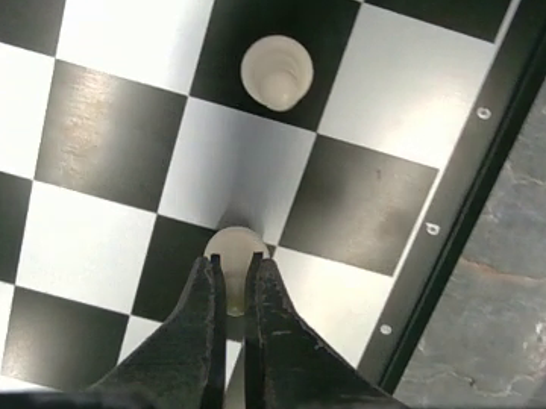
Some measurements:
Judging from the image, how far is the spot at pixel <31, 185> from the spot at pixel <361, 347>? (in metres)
about 0.098 metres
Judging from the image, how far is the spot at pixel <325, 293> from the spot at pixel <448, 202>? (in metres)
about 0.040 metres
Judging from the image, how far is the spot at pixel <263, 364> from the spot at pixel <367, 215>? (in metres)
about 0.085 metres
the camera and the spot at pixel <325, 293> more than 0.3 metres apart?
no
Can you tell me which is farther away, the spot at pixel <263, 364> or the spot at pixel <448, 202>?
the spot at pixel <448, 202>
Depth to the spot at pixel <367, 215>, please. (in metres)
about 0.166 metres
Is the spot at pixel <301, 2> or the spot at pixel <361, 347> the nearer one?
the spot at pixel <301, 2>
